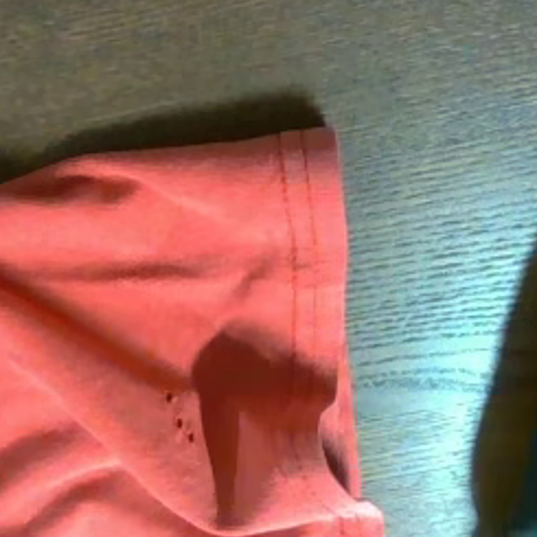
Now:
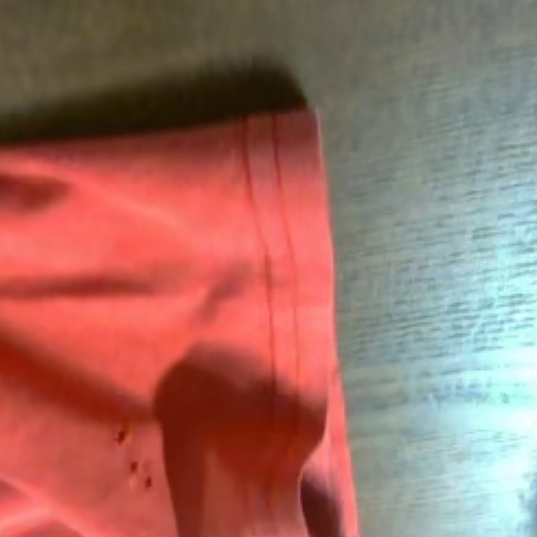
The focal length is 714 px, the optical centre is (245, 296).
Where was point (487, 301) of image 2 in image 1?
[411, 298]
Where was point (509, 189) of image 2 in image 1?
[422, 206]
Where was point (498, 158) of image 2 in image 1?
[411, 182]
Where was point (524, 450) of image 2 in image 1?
[452, 429]
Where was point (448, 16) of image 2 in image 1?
[363, 74]
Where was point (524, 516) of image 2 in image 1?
[458, 491]
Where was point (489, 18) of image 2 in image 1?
[395, 75]
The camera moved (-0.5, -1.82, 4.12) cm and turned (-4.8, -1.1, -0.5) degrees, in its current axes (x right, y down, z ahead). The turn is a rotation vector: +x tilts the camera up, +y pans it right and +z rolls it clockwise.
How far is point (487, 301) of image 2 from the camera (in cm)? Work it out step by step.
Same point in image 1: (411, 298)
Lens distortion: small
With the camera's turn undone = (411, 298) rotated by (4.8, 1.1, 0.5) degrees = (426, 239)
Shift in y = 239 − 301 = -62 px
Pixels from centre = 239 − 296 = -57 px
Depth = (focal length × move down − pixels from centre × move ahead) ÷ shift = (714 × (-1.82) − (-57) × 4.12) ÷ (-62) = (-1299.48 − (-234.84)) ÷ (-62) = -1064.64 ÷ (-62) = 17.2 cm
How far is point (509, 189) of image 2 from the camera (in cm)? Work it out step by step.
Same point in image 1: (422, 206)
Lens distortion: small
With the camera's turn undone = (422, 206) rotated by (4.8, 1.1, 0.5) degrees = (440, 145)
Shift in x = 440 − 509 = -69 px
Pixels from centre = 440 − 245 = 195 px
Depth = (focal length × move right − pixels from centre × move ahead) ÷ shift = (714 × (-0.5) − 195 × 4.12) ÷ (-69) = (-357 − 803.4) ÷ (-69) = -1160.4 ÷ (-69) = 16.8 cm
